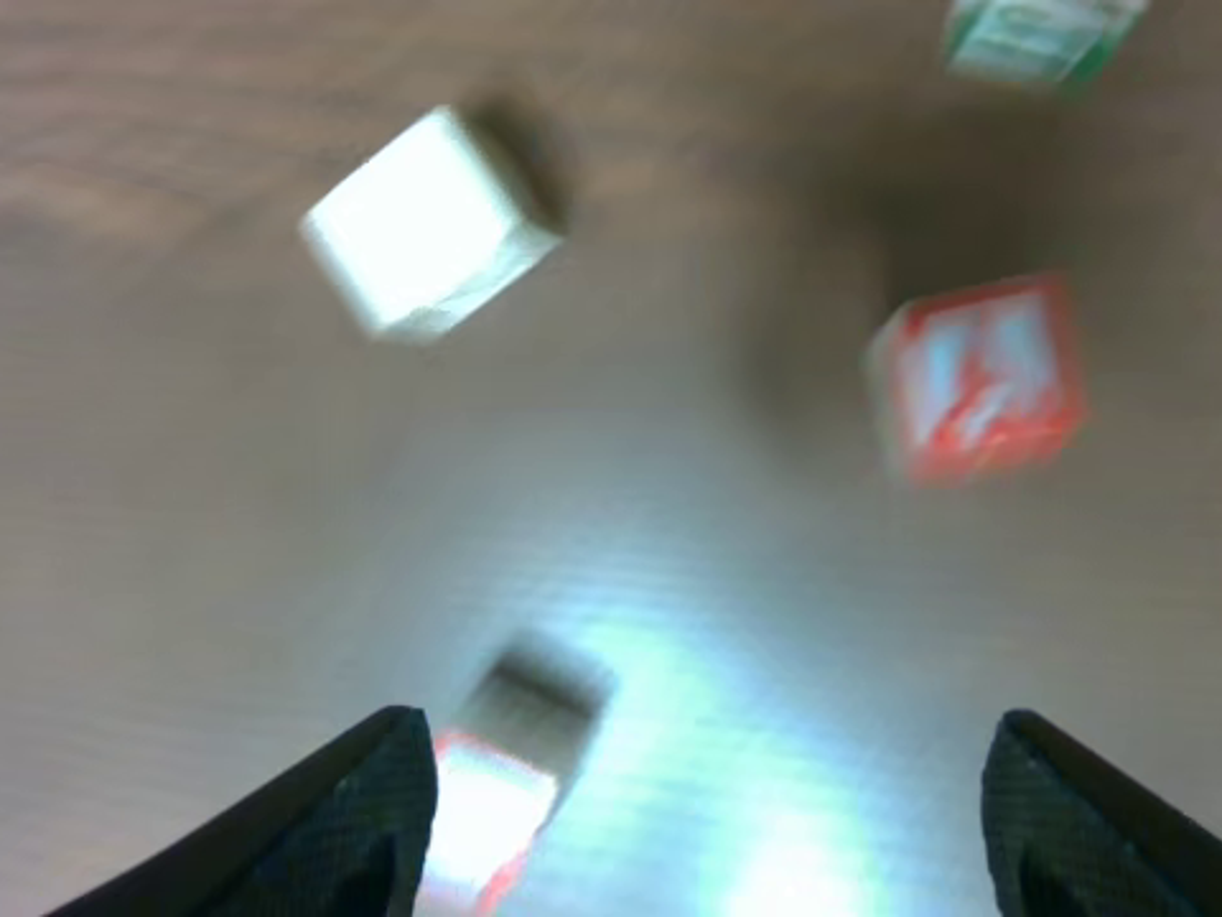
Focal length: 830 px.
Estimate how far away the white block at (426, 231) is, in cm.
17.1
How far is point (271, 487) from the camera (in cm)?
20.8
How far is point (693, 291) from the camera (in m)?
0.190
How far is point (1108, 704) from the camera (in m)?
0.188
